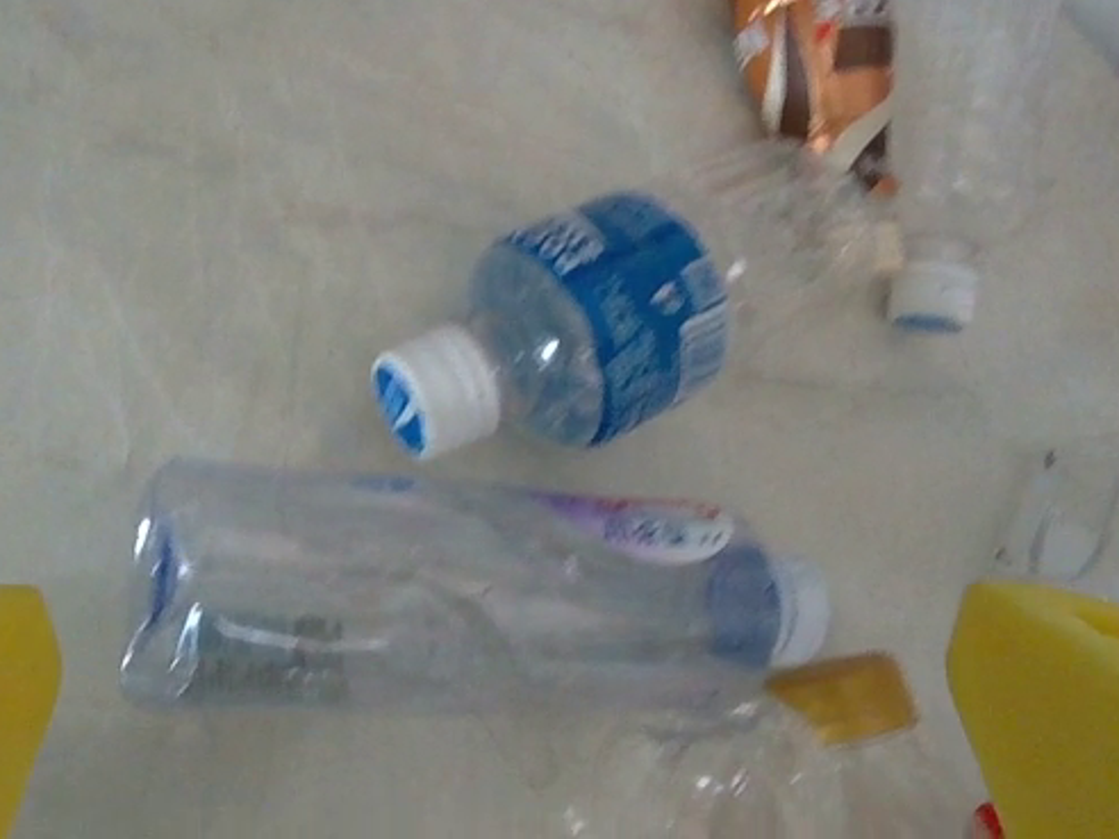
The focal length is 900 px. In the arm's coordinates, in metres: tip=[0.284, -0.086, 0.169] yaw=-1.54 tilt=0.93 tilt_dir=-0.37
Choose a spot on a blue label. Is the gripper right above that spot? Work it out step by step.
Blue label: at (635, 269)
Where the gripper would land: (260, 642)
Error right in the image ≈ 0.083 m
Error up in the image ≈ 0.088 m
Image right, in the arm's axes = (cos(yaw), sin(yaw)) = (cos(-1.54), sin(-1.54)) = (0.031, -1.000)
Image up, in the arm's axes = (-sin(yaw), cos(yaw)) = (1.000, 0.031)
Move = error right × image right + error up × image up = 0.083 × (0.031, -1.000) + 0.088 × (1.000, 0.031) = (0.091, -0.080) m
Target = tip + move = (0.284, -0.086) + (0.091, -0.080) = (0.375, -0.166) m
Length of the move = √(0.091² + (-0.080)²) = 0.121 m
Lined up (within 0.02 m)? 0.121 ≥ 0.02, so no
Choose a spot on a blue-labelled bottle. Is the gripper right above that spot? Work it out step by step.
Blue-labelled bottle: at (610, 305)
Where the gripper would land: (260, 642)
Error right in the image ≈ 0.075 m
Error up in the image ≈ 0.078 m
Image right, in the arm's axes = (cos(yaw), sin(yaw)) = (cos(-1.54), sin(-1.54)) = (0.031, -1.000)
Image up, in the arm's axes = (-sin(yaw), cos(yaw)) = (1.000, 0.031)
Move = error right × image right + error up × image up = 0.075 × (0.031, -1.000) + 0.078 × (1.000, 0.031) = (0.080, -0.073) m
Target = tip + move = (0.284, -0.086) + (0.080, -0.073) = (0.364, -0.159) m
Length of the move = √(0.080² + (-0.073)²) = 0.108 m
Lined up (within 0.02 m)? 0.108 ≥ 0.02, so no
